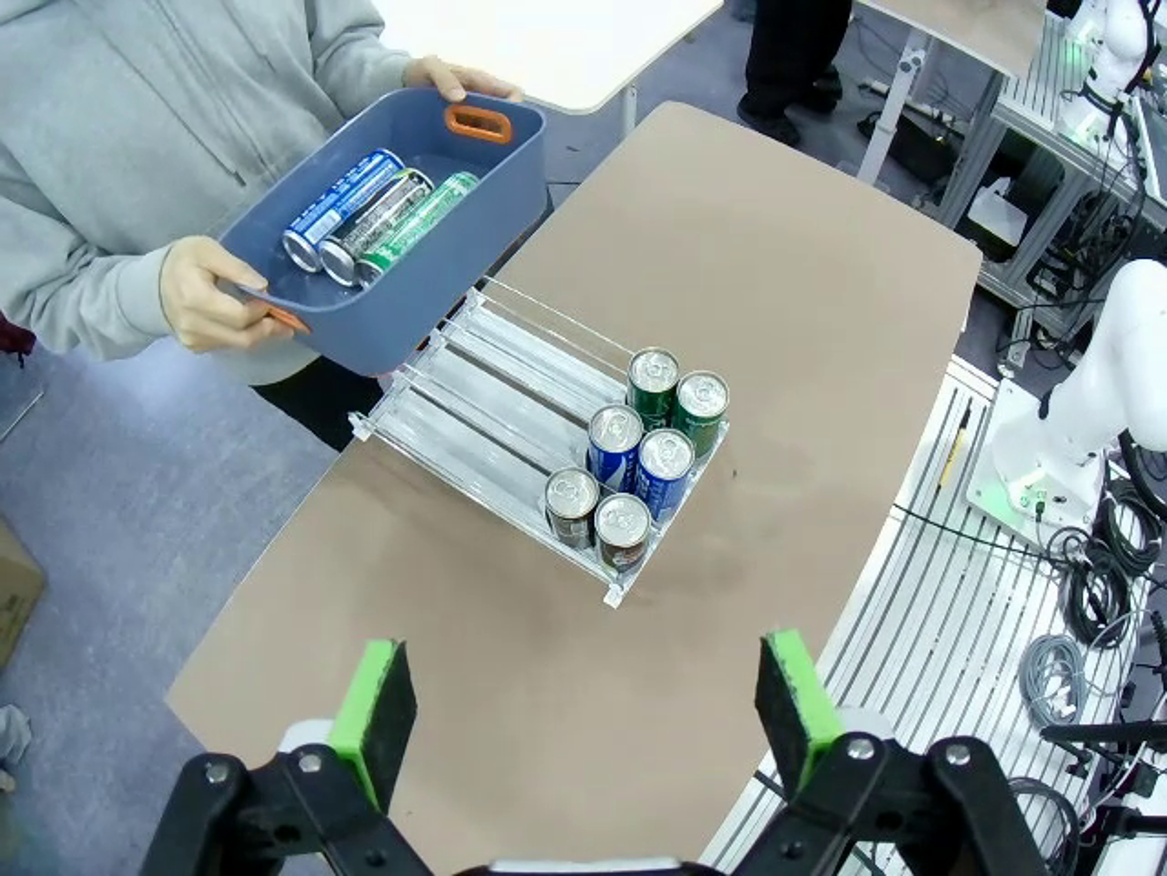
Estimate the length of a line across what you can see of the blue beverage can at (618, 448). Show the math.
Actual span ≈ 4.4 cm
Edges: (589, 448), (637, 448)
Span in the image = 637 − 589 = 48 px
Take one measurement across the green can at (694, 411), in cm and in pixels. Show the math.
Actual span ≈ 4.4 cm
Edges: (677, 405), (720, 420)
Span in the image = √((720 − 677)² + (420 − 405)²) = 46 px
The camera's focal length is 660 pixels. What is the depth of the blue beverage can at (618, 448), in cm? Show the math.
Depth = focal length × actual span ÷ span in the image = 660 × 4.4 ÷ 48 = 60.5 cm
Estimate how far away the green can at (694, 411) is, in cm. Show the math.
Depth = focal length × actual span ÷ span in the image = 660 × 4.4 ÷ 46 = 63.1 cm
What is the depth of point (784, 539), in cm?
71.5
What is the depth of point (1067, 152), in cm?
126.1
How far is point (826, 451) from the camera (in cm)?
75.7
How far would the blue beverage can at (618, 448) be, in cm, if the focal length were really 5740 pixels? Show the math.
Depth = focal length × actual span ÷ span in the image = 5740 × 4.4 ÷ 48 = 526.2 cm
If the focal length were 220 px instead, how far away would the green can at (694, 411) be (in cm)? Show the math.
Depth = focal length × actual span ÷ span in the image = 220 × 4.4 ÷ 46 = 21.0 cm
